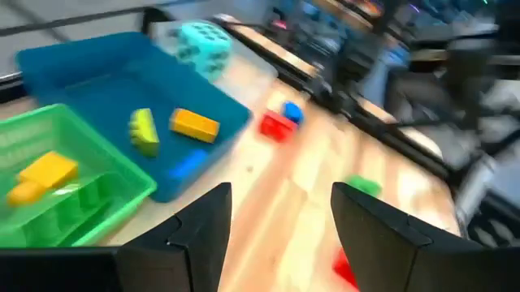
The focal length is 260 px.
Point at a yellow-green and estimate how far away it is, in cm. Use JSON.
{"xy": [144, 130], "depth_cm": 34.4}
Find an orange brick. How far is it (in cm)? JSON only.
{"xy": [193, 124], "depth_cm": 40.1}
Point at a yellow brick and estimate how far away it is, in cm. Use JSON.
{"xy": [45, 173], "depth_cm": 25.9}
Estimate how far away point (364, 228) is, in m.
0.080
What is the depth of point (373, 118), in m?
0.674
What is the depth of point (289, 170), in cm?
45.5
